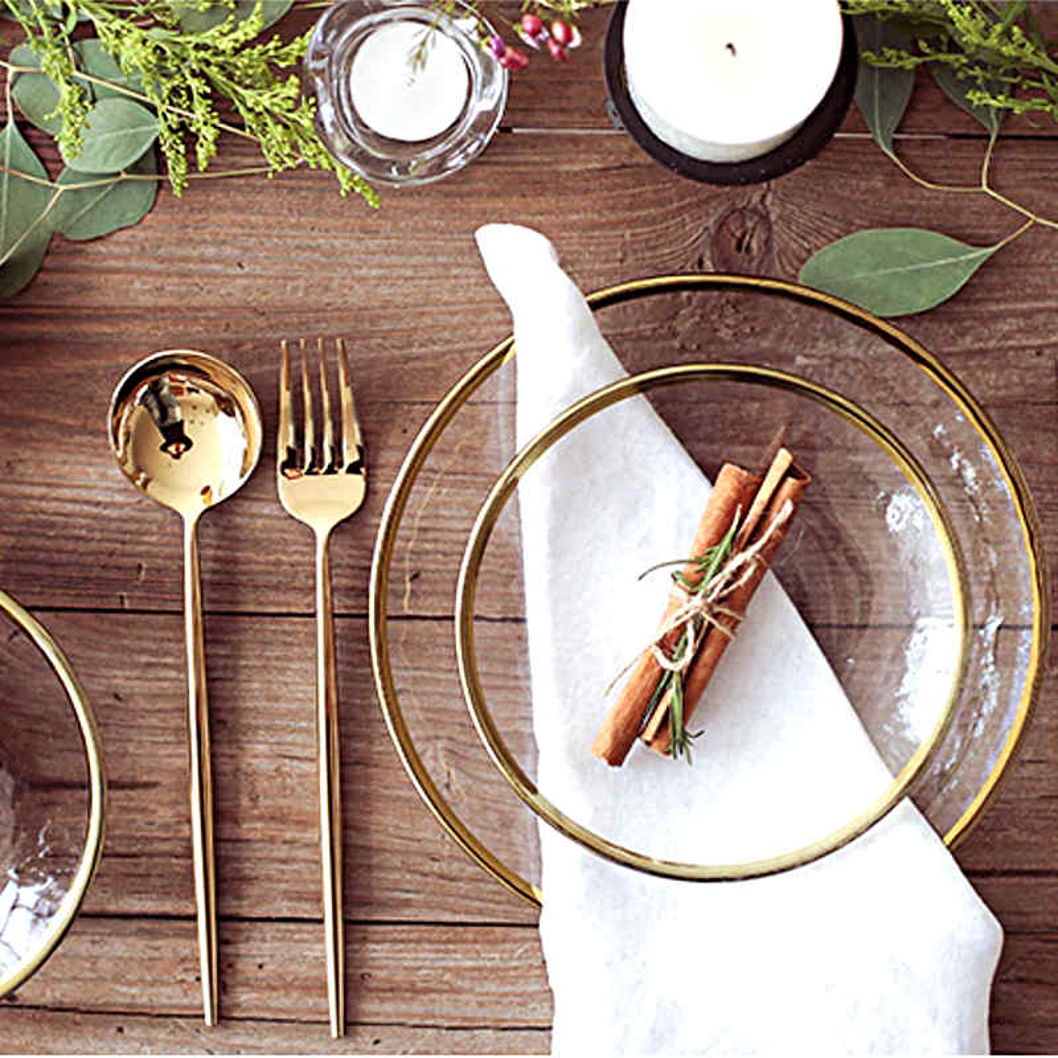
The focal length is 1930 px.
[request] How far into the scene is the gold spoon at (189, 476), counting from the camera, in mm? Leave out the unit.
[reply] 610
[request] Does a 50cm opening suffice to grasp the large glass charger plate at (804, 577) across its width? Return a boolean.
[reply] true
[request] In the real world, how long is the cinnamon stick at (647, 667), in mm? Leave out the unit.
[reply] 97
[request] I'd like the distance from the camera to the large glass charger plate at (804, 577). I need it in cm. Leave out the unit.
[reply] 59.7
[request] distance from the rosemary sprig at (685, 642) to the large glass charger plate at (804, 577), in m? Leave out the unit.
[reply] 0.046
